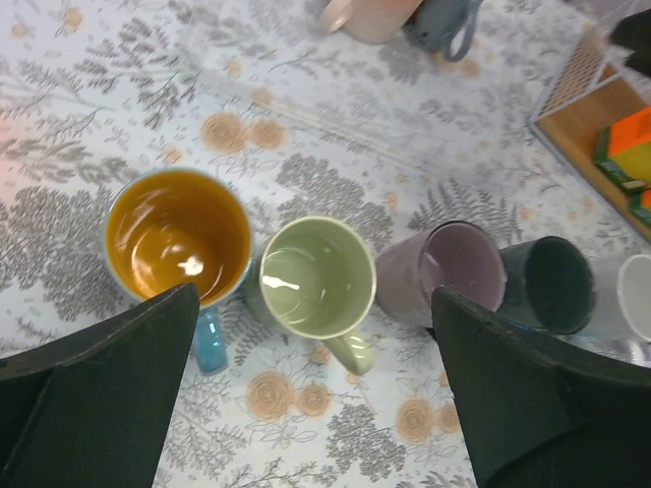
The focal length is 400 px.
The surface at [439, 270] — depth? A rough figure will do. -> It's roughly 39 cm from the lens.
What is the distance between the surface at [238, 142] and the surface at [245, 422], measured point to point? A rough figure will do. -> The distance is about 25 cm.
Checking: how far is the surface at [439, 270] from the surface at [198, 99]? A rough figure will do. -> Just about 28 cm.
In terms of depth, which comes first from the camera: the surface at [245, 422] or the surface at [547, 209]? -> The surface at [245, 422], it seems.
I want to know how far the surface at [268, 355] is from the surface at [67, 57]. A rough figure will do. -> roughly 30 cm
